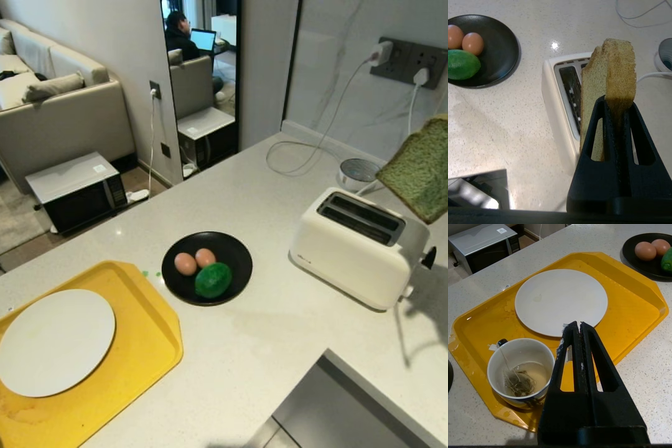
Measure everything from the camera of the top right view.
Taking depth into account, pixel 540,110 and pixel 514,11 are 12 in apart.
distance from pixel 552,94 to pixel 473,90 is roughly 10 in
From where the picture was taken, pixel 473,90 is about 21 in away.
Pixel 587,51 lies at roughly 23 in from the camera.
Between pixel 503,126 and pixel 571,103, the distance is 8 in.
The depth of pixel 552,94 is 14 in.
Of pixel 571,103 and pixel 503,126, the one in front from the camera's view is pixel 571,103.
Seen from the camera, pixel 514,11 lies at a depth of 24 in.
